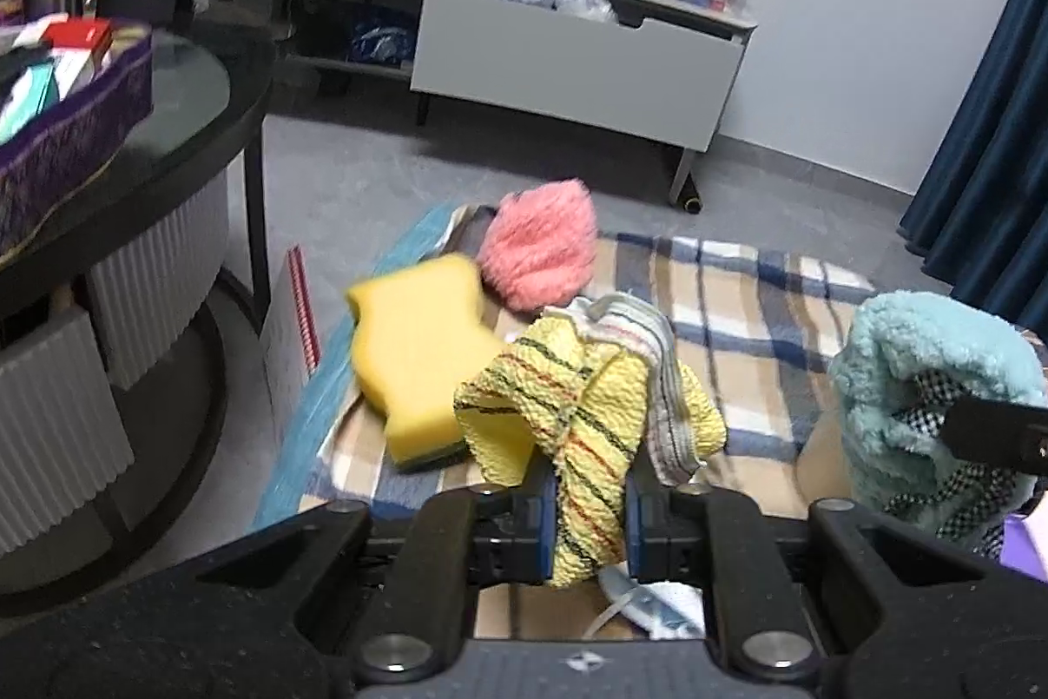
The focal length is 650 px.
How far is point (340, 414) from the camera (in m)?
0.288
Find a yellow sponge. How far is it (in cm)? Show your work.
Pixel: (419, 339)
Edges: (358, 382), (497, 337)
Size in the image = sqrt((497 - 358)^2 + (382 - 337)^2) = 146 px
True size ≈ 6.9 cm
Depth = focal length * true size / size in the image = 650 * 6.9 / 146 = 30.7 cm
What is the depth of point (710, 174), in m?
1.667
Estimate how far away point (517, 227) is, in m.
0.384
